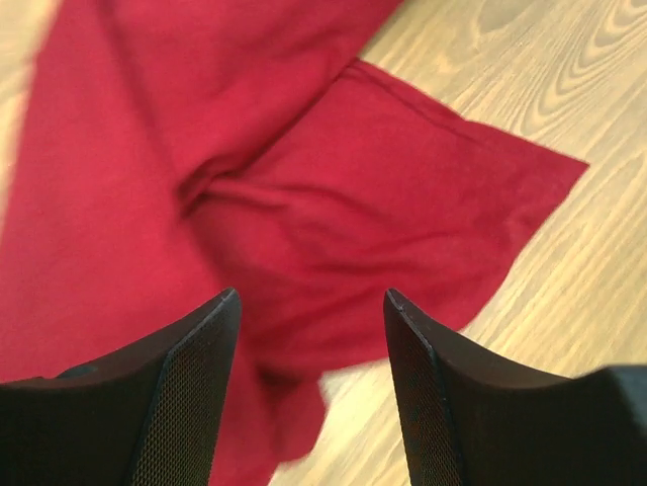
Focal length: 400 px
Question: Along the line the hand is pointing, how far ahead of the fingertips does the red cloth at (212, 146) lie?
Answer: 4.1 inches.

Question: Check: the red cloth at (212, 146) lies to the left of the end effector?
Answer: Yes

